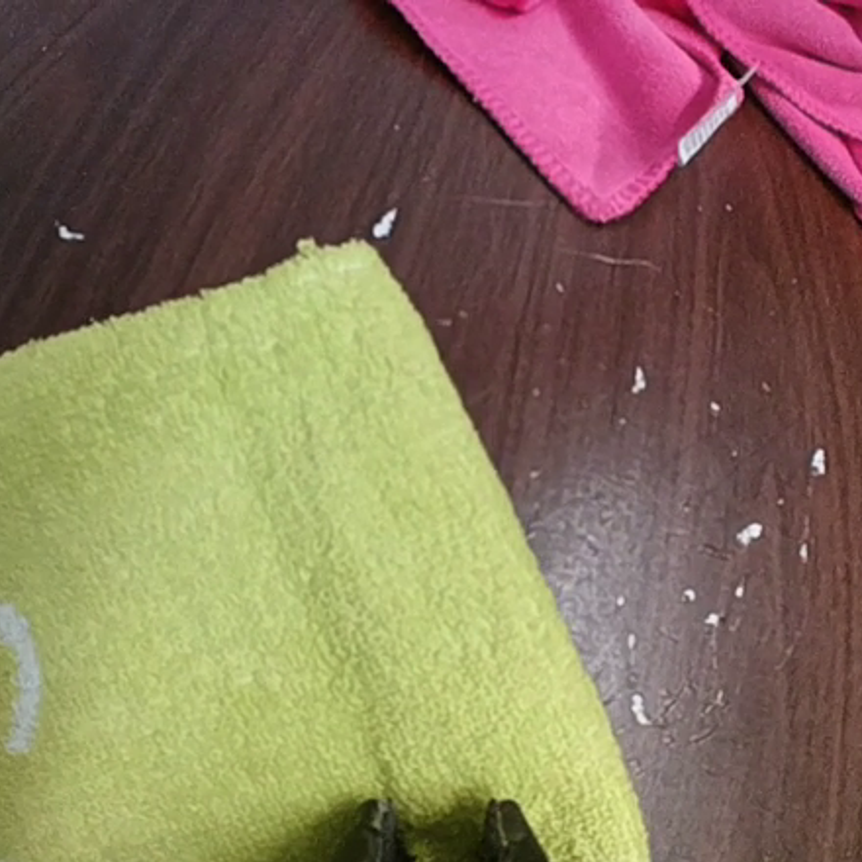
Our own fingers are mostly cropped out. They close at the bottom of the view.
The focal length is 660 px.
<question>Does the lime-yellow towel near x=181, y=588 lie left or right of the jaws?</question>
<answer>left</answer>
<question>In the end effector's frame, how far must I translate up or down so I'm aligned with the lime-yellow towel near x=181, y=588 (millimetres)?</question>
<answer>It's 36 millimetres up.</answer>
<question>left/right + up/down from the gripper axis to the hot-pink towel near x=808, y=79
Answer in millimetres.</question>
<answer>It's 133 millimetres to the right and 147 millimetres up.</answer>
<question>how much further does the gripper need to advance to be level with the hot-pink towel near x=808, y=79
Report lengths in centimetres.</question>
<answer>16.3 centimetres in the pointing direction.</answer>
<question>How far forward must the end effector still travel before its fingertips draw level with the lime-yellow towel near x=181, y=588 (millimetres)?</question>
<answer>Roughly 14 millimetres.</answer>
